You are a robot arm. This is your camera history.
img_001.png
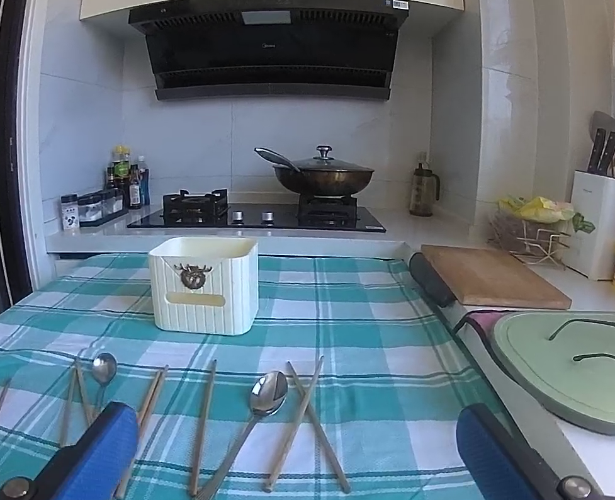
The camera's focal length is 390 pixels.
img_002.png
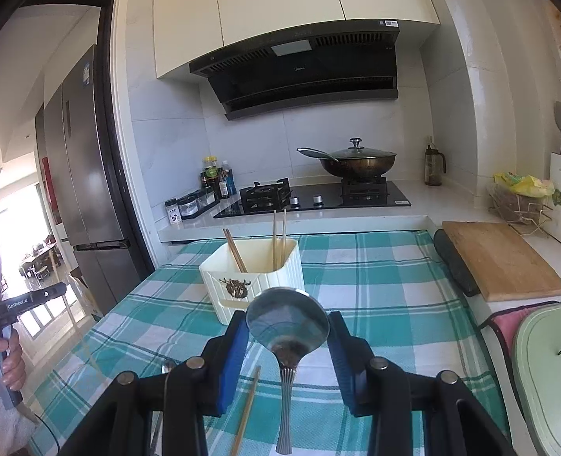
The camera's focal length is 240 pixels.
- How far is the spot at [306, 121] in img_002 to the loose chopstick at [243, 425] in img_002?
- Approx. 49.0 inches.
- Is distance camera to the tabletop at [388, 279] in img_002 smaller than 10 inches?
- No.
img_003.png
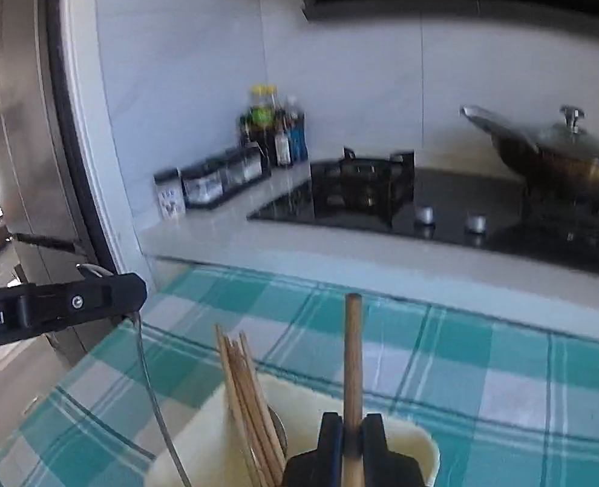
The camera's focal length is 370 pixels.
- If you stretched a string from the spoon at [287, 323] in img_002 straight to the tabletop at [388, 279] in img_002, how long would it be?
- Approx. 17.3 inches.
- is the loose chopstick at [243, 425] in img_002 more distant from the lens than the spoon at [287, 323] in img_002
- Yes.
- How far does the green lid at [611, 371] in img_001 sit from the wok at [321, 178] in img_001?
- Approx. 35.3 inches.
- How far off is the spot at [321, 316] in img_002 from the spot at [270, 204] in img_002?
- Approx. 35.2 inches.
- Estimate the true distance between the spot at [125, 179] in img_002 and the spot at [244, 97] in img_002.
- Approx. 26.7 inches.
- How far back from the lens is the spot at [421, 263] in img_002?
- Approx. 19.5 inches.
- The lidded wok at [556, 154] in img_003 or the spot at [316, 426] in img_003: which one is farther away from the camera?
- The lidded wok at [556, 154] in img_003.
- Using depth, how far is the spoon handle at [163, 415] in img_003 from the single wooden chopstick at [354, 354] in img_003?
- Approx. 13.5 inches.
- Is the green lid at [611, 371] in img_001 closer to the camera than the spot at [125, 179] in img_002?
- Yes.
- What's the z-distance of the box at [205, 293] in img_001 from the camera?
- Approx. 21.8 inches.
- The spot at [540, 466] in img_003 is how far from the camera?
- Approx. 9.7 inches.
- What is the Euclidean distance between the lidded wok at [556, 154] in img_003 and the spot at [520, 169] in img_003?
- Approx. 4.1 inches.
